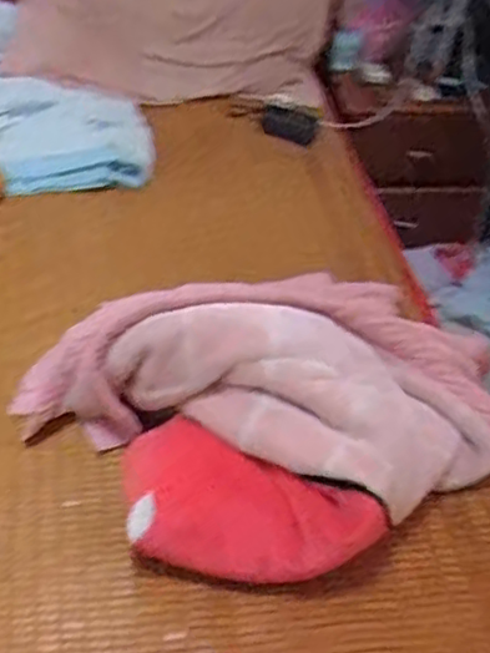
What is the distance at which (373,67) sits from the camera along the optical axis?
7.424 ft

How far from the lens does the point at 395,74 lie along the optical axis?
7.339ft

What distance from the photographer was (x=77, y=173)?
1.668 metres

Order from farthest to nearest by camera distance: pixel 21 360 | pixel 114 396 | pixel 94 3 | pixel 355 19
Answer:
1. pixel 355 19
2. pixel 94 3
3. pixel 21 360
4. pixel 114 396

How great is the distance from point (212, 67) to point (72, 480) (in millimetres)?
1245

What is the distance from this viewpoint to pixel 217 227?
1.670 m

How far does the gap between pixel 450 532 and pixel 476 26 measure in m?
1.480

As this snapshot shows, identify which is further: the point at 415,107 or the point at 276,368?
the point at 415,107

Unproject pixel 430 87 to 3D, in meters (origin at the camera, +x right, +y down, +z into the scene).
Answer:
(0.489, -0.619, 2.178)

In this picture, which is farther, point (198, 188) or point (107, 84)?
point (107, 84)

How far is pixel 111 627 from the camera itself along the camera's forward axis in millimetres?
906

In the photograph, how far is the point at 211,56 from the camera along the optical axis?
1958mm

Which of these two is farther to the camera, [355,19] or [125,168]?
[355,19]

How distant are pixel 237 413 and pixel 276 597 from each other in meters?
0.249

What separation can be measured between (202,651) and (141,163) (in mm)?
1112

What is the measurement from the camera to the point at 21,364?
1.246m

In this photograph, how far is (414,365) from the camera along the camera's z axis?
1116 millimetres

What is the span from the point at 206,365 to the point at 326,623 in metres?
0.372

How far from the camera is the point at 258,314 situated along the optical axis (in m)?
1.043

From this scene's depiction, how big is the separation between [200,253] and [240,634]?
945mm

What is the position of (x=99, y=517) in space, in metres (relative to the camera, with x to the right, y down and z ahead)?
(-0.202, 0.264, 1.021)

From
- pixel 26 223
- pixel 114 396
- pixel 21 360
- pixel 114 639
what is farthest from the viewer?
pixel 26 223

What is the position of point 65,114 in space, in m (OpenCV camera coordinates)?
(-0.409, -0.472, 1.804)
